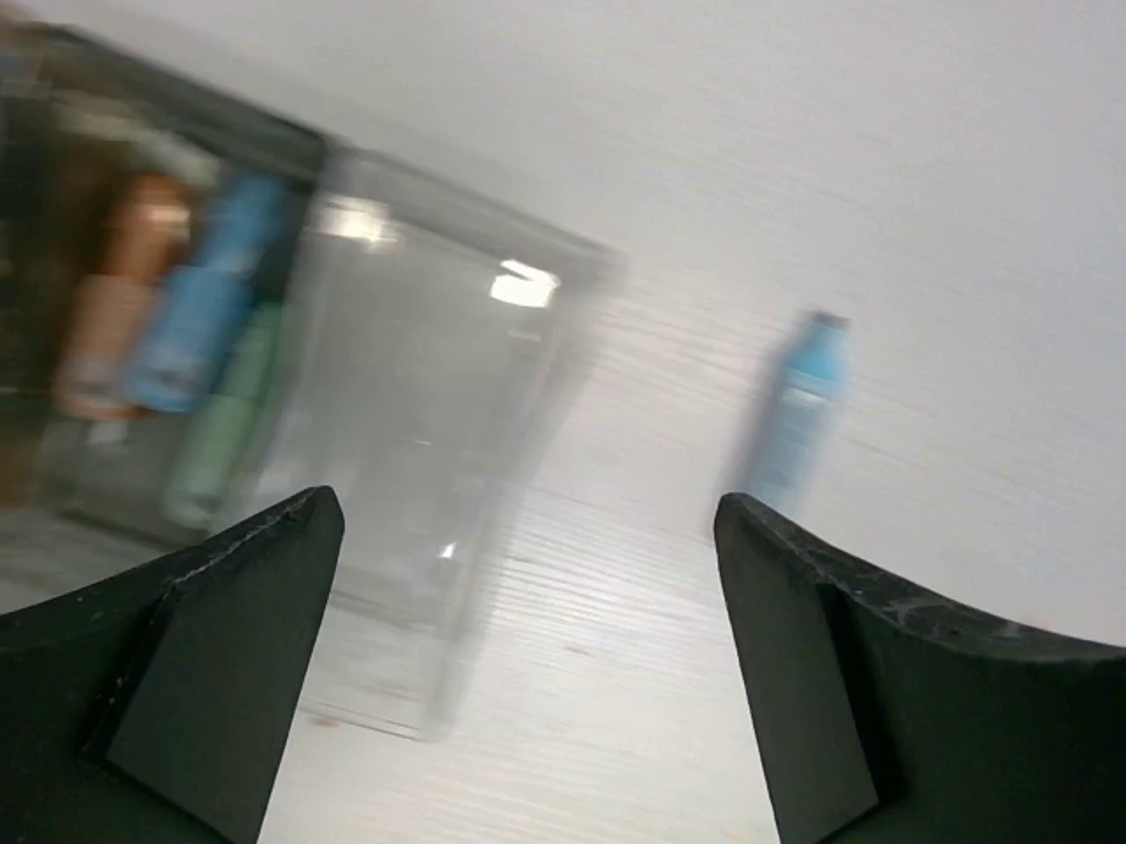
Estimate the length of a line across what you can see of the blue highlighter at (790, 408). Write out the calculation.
Real span ≈ 2.5 cm
Edges: (771, 402), (826, 421)
Span in the image = √((826 - 771)² + (421 - 402)²) = 58 px
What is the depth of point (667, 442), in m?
0.275
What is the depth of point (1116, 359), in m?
0.296
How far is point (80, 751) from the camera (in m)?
0.071
